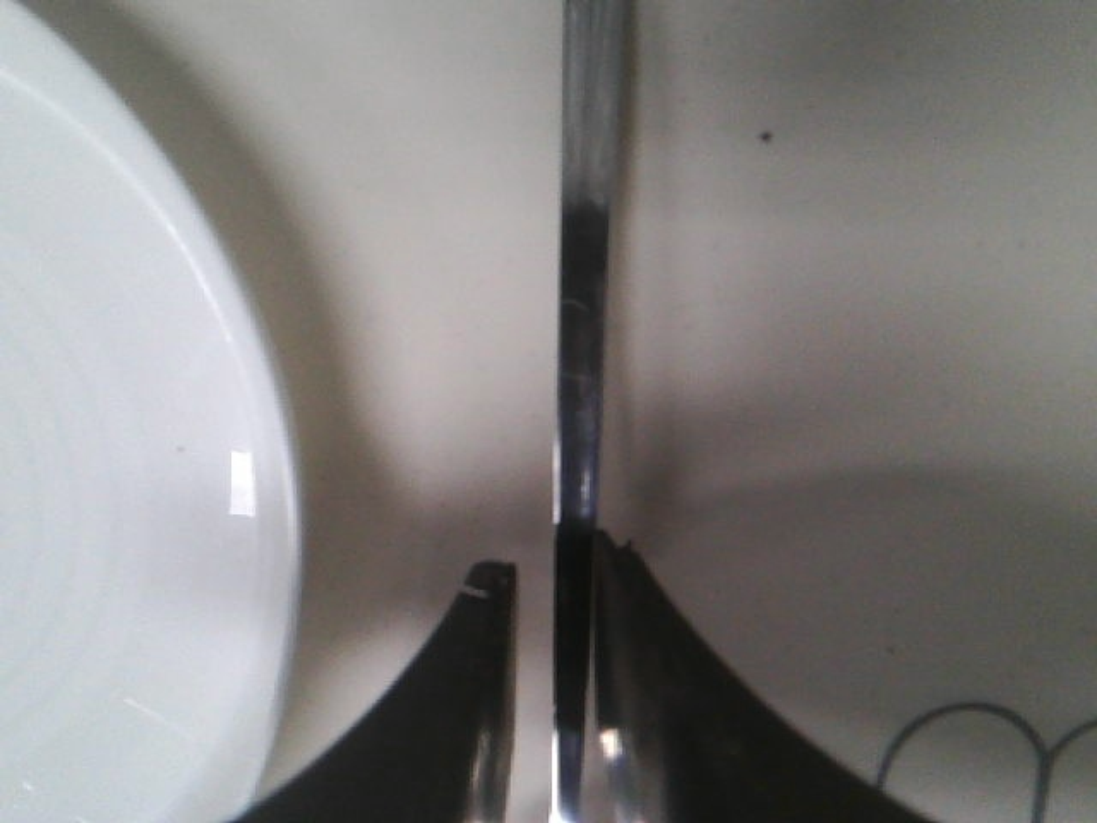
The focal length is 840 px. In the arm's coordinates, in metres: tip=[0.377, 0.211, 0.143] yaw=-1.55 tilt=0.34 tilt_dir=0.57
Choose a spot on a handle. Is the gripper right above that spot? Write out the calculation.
Handle: pixel (583, 309)
Where the gripper would land: (583, 586)
Gap right in the picture ≈ 0.001 m
Gap up in the picture ≈ 0.043 m
Picture right, in the arm's axes = (cos(yaw), sin(yaw)) = (cos(-1.55), sin(-1.55)) = (0.021, -1.000)
Picture up, in the arm's axes = (-sin(yaw), cos(yaw)) = (1.000, 0.021)
Move = gap right · picture right + gap up · picture up = 0.001 · (0.021, -1.000) + 0.043 · (1.000, 0.021) = (0.043, 0.000) m
Target = tip + move = (0.377, 0.211) + (0.043, 0.000) = (0.420, 0.211) m
Length of the move = √(0.043² + 0.000²) = 0.043 m
Lined up (within 0.02 m)? 0.043 ≥ 0.02, so no
